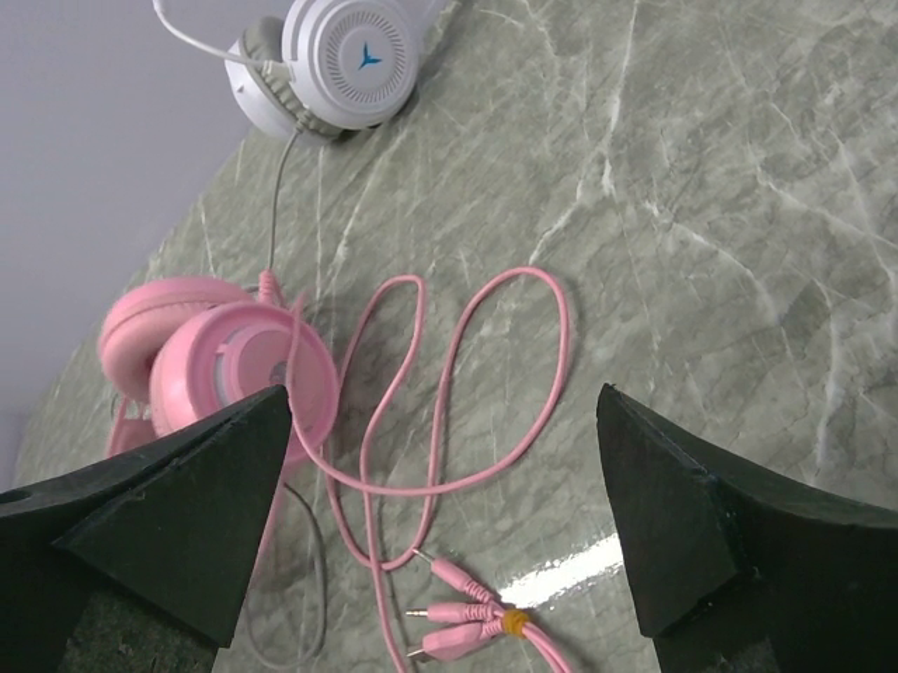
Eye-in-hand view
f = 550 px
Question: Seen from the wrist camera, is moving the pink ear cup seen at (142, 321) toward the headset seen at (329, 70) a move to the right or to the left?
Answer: right

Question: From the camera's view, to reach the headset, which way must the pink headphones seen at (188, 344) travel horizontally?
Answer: right

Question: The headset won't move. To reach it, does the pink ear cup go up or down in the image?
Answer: up

